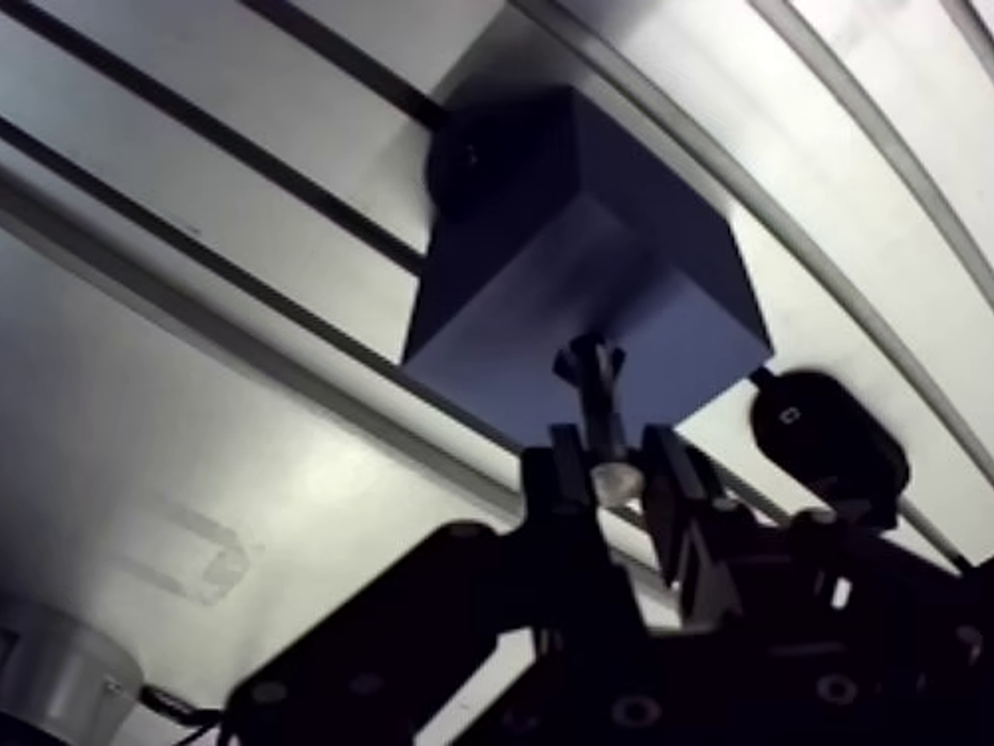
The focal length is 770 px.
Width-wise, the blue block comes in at 11 centimetres.
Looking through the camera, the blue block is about 18 centimetres away.
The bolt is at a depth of 19 centimetres.
